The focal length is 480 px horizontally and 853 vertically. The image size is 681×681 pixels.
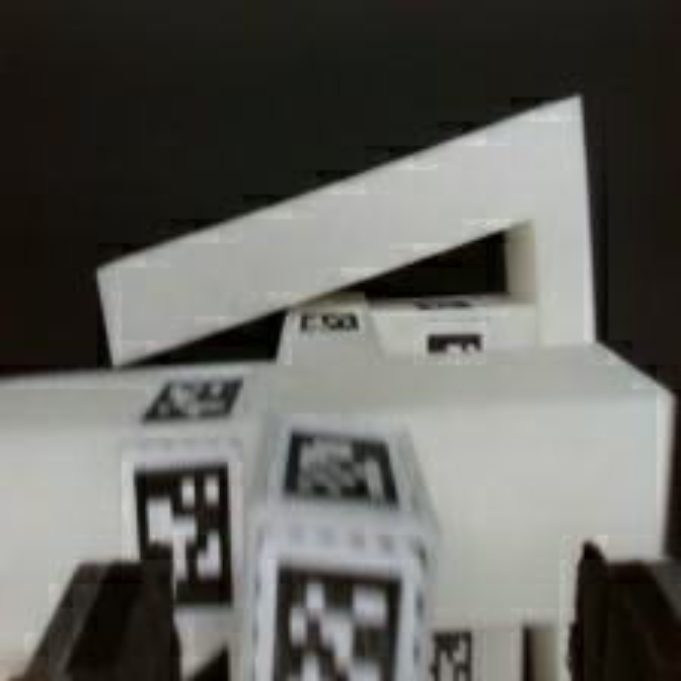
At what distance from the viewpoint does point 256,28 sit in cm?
18.7

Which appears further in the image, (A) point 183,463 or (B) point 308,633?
(A) point 183,463

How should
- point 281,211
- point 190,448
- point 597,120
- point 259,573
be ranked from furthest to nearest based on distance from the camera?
point 597,120 > point 281,211 > point 190,448 > point 259,573

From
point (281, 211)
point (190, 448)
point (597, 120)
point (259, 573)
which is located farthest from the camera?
point (597, 120)

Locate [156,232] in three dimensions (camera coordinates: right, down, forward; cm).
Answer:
(-7.6, -2.3, 19.5)

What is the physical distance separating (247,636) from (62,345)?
15.7 cm

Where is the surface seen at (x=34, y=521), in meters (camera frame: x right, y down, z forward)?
(-0.069, 0.023, 0.107)

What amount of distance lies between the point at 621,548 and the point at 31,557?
0.13m

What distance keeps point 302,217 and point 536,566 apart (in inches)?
3.89

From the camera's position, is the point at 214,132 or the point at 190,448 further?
the point at 214,132

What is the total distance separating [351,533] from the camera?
76 millimetres

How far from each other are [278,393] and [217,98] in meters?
0.10

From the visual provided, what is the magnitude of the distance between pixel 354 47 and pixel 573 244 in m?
0.09

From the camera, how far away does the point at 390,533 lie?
0.08m

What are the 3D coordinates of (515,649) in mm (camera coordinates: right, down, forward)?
(67, 70, 191)

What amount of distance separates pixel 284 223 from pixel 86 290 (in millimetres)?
89

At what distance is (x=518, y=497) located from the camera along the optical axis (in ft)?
0.35

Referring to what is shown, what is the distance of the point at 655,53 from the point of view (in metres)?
0.19

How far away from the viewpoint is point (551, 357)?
0.13 metres

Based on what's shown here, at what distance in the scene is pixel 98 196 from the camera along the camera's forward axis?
19.2 centimetres

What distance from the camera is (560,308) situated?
0.17m

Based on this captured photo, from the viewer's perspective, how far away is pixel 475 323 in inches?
6.95

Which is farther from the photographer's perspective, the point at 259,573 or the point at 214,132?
the point at 214,132
